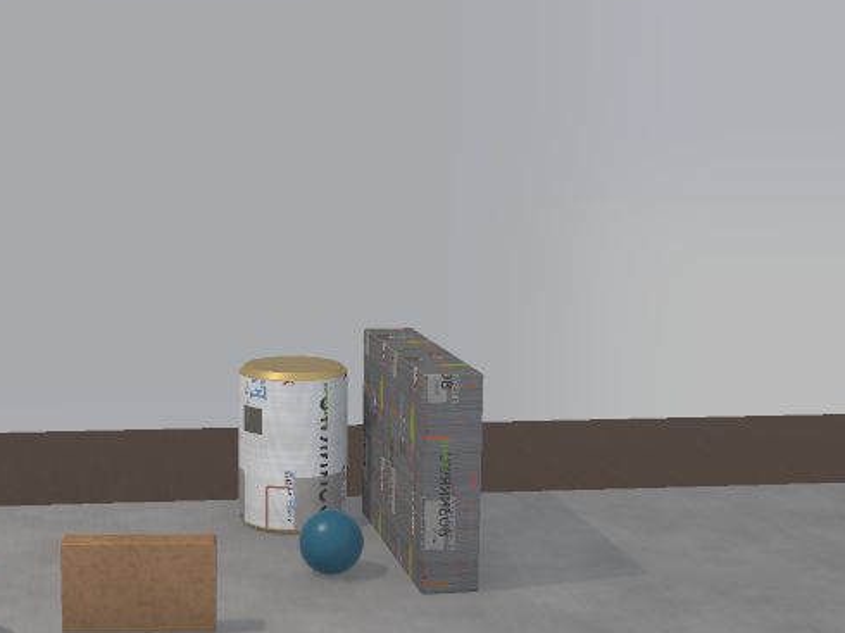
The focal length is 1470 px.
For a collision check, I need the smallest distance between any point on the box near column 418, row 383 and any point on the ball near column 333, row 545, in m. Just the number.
0.026
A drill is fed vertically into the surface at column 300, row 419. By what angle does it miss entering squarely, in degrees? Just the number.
90
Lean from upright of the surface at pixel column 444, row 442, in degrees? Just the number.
0
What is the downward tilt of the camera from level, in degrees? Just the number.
8
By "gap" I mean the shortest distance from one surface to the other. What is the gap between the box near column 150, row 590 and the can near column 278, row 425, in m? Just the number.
0.171
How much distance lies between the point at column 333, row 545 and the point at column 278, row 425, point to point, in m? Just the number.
0.117
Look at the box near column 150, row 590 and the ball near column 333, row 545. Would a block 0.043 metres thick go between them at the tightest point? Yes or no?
yes
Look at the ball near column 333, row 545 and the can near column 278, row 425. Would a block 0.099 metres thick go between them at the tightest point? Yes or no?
no
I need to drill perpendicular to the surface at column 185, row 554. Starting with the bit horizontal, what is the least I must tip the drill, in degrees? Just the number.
0
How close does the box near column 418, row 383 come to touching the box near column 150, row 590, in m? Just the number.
0.127
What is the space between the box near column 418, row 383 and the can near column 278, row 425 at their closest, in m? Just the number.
0.014
